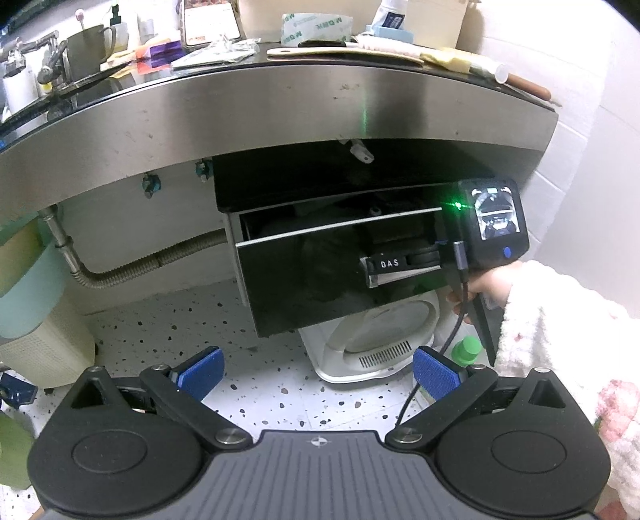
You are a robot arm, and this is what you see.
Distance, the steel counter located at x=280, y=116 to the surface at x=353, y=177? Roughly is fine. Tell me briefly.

Around 7 inches, point to point.

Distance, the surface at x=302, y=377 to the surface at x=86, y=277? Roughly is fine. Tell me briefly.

Around 24 inches, point to point.

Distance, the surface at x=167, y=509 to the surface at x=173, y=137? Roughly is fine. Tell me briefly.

Around 9 inches, point to point.

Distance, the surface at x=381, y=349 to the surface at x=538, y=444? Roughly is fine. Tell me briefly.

Around 26 inches, point to point.

